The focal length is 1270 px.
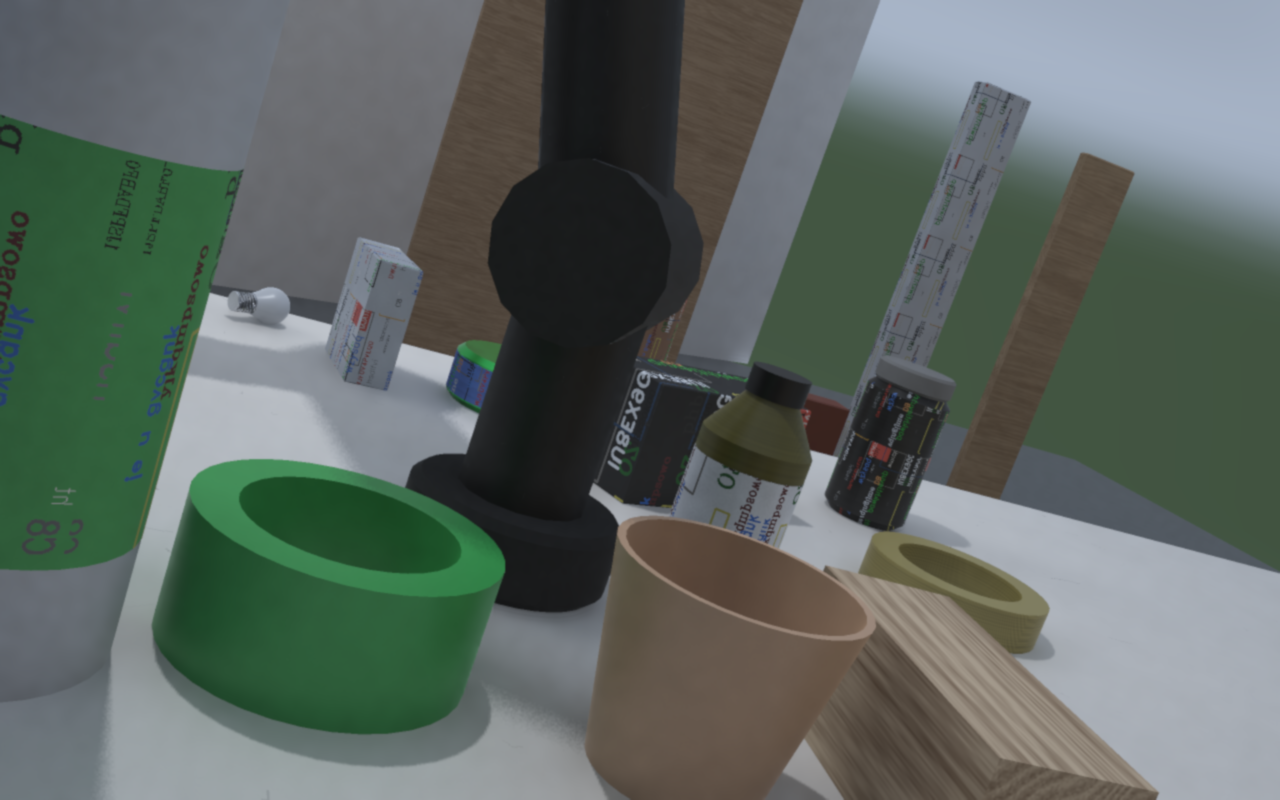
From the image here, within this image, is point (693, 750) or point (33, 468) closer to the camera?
point (33, 468)

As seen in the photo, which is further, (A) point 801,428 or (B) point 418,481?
(A) point 801,428

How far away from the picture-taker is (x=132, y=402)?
34.2 centimetres

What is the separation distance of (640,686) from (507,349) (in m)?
0.19

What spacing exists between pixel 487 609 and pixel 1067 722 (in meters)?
0.20

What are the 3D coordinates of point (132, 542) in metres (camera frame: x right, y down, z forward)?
(-0.148, 0.041, 0.368)

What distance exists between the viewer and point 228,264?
3.76 m

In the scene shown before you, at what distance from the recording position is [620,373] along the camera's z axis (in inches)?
21.22

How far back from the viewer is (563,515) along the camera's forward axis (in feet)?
1.80

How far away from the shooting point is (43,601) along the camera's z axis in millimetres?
344

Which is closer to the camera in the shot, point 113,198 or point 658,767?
point 113,198

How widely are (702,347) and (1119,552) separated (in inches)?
178.56

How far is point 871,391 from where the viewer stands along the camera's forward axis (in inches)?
34.68

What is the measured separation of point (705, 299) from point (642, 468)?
15.784 ft

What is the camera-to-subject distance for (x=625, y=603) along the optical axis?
0.41 meters

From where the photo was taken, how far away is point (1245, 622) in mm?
1005

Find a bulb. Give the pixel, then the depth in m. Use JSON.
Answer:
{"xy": [261, 304], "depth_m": 0.847}

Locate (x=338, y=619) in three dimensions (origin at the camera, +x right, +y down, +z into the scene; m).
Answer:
(-0.090, 0.066, 0.379)
